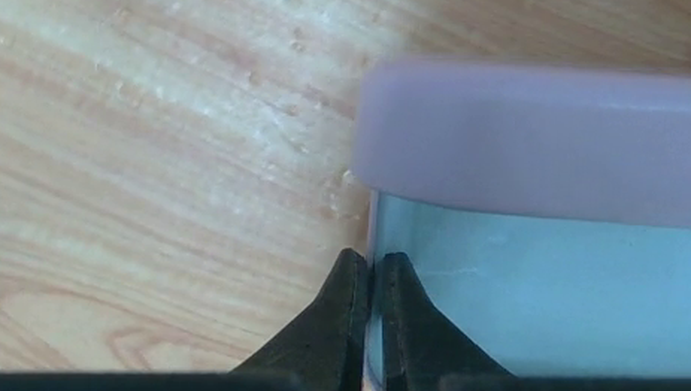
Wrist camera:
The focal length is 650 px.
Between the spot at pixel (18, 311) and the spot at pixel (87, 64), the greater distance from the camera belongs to the spot at pixel (18, 311).
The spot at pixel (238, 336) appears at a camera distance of 0.168 m.
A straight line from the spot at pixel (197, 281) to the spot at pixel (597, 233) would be 0.098 m long.
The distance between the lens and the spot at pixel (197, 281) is 0.164 m.
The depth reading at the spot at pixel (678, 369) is 0.155 m.
